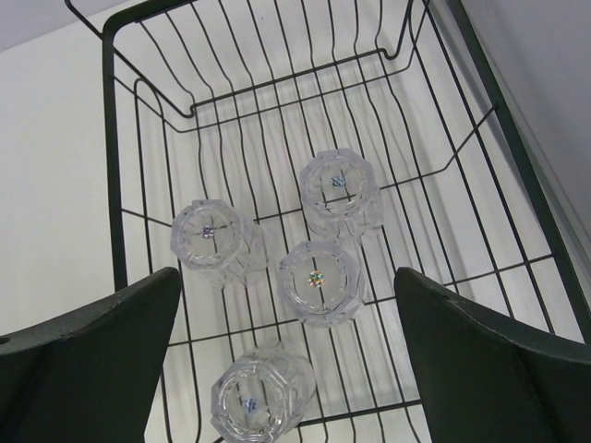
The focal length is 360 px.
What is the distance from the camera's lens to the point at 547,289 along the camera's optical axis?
358 mm

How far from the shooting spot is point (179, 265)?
0.428m

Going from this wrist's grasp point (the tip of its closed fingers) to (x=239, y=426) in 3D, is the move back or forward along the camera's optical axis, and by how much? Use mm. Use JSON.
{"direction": "forward", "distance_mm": 123}

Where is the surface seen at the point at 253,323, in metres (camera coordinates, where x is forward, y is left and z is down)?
(0.401, 0.046, 0.110)

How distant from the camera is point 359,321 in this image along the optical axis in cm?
38.0

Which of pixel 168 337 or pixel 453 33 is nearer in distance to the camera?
pixel 168 337

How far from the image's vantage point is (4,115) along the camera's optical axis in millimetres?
535

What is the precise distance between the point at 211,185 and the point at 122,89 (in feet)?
0.693

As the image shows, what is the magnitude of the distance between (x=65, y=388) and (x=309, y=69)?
17.69 inches

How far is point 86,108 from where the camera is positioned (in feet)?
1.677

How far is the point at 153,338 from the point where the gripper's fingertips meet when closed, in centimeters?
5.5

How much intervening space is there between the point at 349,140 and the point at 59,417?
0.396m

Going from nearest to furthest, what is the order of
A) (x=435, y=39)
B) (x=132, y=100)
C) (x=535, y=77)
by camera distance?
(x=535, y=77)
(x=435, y=39)
(x=132, y=100)

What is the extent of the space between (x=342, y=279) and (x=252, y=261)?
0.102 metres

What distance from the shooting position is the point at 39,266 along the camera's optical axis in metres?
0.463

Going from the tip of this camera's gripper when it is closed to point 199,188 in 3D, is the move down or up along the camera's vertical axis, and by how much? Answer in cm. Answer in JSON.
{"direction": "up", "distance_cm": 6.5}

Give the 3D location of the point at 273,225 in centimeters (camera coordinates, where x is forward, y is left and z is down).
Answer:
(41.9, 2.5, 0.1)

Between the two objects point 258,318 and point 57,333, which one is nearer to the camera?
point 57,333

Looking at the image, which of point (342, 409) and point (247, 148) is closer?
point (342, 409)

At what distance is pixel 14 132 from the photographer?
1.718ft

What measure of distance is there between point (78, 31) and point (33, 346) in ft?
2.102

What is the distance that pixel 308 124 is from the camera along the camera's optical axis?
443 millimetres

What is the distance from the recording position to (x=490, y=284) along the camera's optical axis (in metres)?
0.368

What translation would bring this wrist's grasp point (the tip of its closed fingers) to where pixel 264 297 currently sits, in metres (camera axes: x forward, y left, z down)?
(0.255, 0.031, 0.061)

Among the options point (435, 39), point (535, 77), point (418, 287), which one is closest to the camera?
point (418, 287)

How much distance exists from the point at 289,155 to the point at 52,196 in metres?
0.331

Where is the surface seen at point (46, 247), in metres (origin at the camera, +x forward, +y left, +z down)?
(0.468, 0.325, 0.030)
